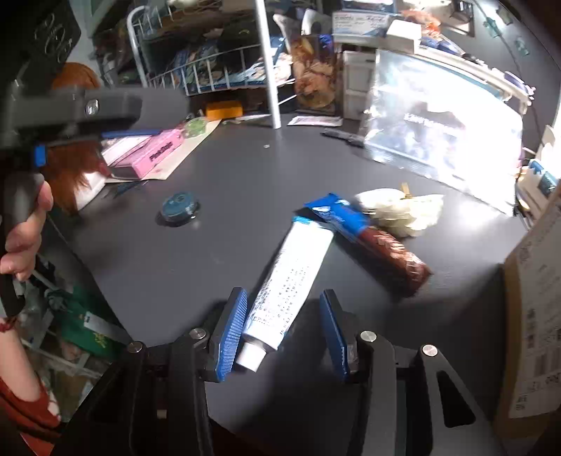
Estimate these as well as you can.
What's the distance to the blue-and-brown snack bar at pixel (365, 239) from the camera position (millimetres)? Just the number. 139
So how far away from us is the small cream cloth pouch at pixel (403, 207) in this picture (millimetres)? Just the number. 131
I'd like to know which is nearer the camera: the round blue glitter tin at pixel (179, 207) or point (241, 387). point (241, 387)
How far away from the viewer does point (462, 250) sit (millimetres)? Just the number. 138
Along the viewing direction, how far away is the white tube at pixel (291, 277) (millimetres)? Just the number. 130
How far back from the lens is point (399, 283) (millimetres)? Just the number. 131
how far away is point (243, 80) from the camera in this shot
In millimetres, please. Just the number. 279
